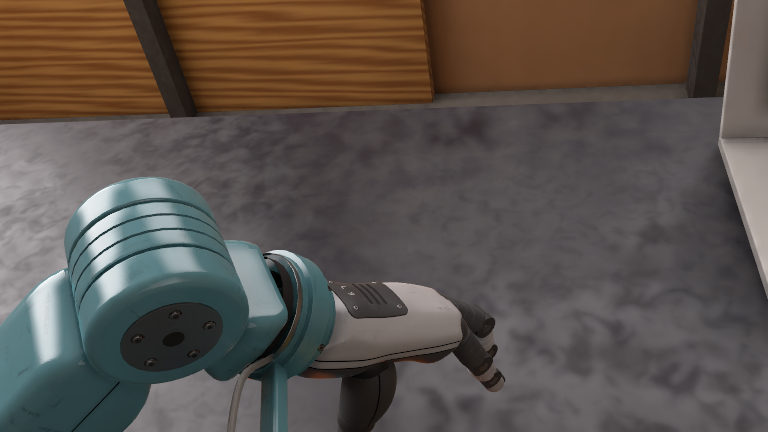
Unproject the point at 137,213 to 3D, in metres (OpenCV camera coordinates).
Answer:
(-0.100, -0.001, 0.284)

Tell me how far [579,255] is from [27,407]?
65.1 centimetres

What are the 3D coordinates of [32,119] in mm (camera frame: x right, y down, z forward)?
(-1470, -404, 2925)

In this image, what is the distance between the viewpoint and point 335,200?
96.4 cm

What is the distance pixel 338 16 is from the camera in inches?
93.93

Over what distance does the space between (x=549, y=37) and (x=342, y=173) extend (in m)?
1.60

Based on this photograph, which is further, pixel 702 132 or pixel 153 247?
pixel 702 132

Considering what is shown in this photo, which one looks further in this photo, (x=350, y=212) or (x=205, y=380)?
(x=350, y=212)

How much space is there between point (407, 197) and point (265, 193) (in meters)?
0.21

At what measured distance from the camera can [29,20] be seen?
8.553 feet

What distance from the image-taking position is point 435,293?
0.41 m

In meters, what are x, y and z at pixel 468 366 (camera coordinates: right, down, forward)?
(0.052, 0.093, 0.433)

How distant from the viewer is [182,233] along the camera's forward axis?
0.28 metres

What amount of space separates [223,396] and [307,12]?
1884 mm

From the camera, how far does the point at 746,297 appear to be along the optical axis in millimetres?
733

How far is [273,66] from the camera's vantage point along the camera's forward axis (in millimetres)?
2560

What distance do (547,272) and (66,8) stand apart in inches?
92.50

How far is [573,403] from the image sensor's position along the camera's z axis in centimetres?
66.7

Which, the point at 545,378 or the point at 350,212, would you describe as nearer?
the point at 545,378

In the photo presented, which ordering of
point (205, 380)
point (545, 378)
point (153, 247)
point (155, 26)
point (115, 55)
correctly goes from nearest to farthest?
1. point (153, 247)
2. point (545, 378)
3. point (205, 380)
4. point (155, 26)
5. point (115, 55)

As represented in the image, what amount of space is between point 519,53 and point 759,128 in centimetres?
160.0

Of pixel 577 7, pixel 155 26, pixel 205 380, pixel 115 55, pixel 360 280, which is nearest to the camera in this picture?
pixel 205 380

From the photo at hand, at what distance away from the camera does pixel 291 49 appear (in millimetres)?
2501
